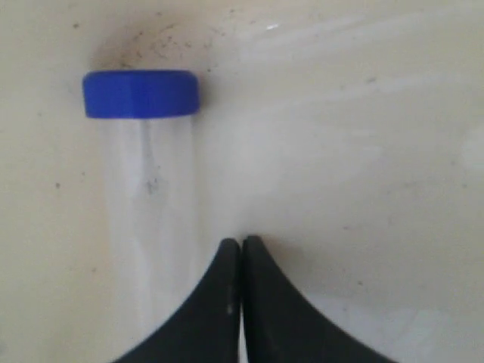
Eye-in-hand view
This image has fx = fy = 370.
What distance is the blue cap @ (115, 94) from the robot's fingertips, in inches? Answer: 2.5
